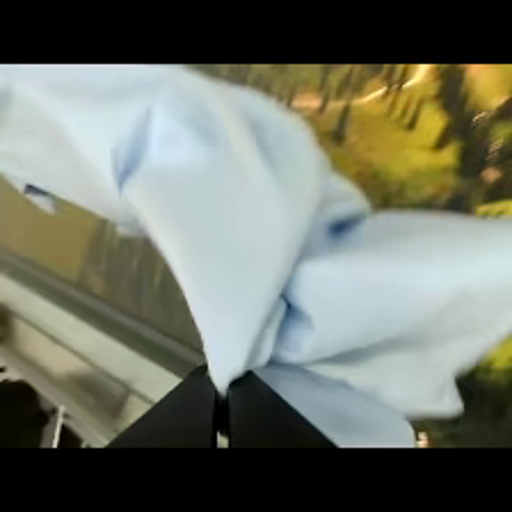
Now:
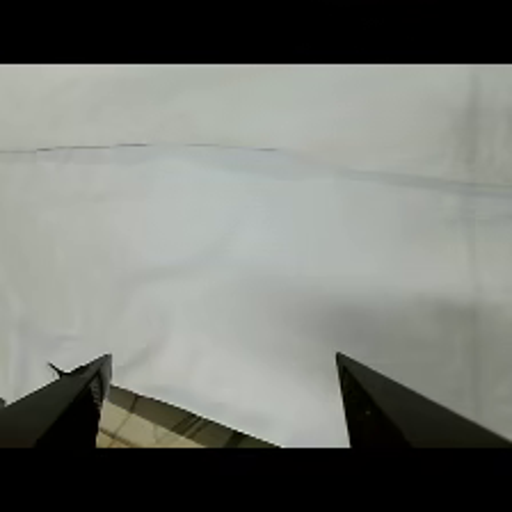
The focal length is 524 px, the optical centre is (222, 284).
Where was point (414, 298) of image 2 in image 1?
out of view
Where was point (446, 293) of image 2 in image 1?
out of view
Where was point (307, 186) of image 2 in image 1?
out of view
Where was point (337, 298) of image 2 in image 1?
out of view
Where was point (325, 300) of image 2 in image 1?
out of view
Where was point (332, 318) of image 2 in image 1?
out of view
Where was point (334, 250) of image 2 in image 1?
out of view
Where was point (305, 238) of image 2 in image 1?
out of view
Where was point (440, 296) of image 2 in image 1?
out of view
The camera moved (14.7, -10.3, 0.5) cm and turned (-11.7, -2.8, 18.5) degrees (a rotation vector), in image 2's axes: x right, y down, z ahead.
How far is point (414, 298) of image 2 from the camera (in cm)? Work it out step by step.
Match in image 1: out of view, so can't triangulate
Depth ≈ 26.2 cm
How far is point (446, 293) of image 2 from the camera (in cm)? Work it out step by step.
Match in image 1: out of view, so can't triangulate
Depth ≈ 25.0 cm
